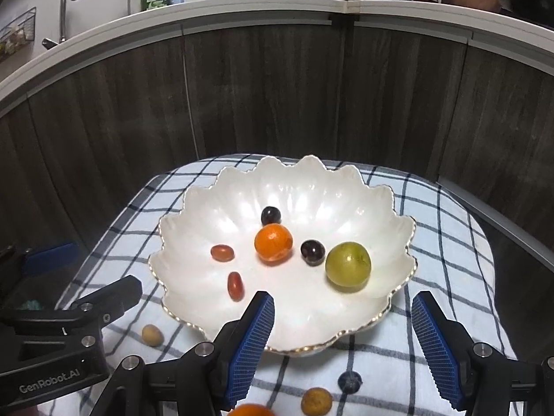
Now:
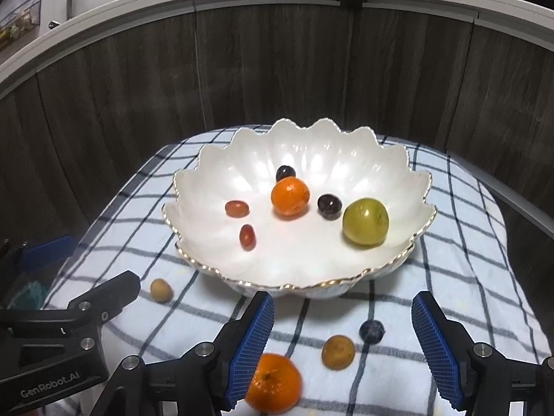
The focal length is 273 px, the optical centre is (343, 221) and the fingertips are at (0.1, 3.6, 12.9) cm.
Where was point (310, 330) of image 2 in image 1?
[291, 379]
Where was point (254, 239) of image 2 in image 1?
[242, 287]
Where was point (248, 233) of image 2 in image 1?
[236, 281]
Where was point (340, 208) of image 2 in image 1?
[323, 253]
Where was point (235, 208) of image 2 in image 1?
[220, 252]
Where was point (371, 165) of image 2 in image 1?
[355, 207]
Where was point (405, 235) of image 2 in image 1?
[385, 287]
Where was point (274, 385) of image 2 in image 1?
out of view
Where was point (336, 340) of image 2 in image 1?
[314, 394]
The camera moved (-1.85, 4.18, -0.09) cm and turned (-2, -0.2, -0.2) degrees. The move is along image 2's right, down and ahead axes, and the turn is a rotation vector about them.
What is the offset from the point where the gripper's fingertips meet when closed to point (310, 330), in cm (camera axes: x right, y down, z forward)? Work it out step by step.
Match in image 1: (291, 379)
Lens distortion: too large to triangulate
Depth ≈ 22.1 cm
Right of the camera ≈ -2.8 cm
Down from the camera ≈ 9.4 cm
From the fingertips = (right, down, depth) − fingertips = (-2.8, 9.4, 22.1) − (0.1, 3.6, 12.9) = (-2.9, 5.8, 9.2) cm
Would the fingertips close on that exact spot? no
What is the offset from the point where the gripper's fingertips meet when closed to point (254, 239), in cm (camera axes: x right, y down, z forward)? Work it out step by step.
Match in image 1: (242, 287)
Lens distortion: too large to triangulate
Depth ≈ 27.8 cm
Right of the camera ≈ -9.3 cm
Down from the camera ≈ 2.0 cm
From the fingertips = (right, down, depth) − fingertips = (-9.3, 2.0, 27.8) − (0.1, 3.6, 12.9) = (-9.4, -1.6, 14.9) cm
Would the fingertips close on that exact spot? no
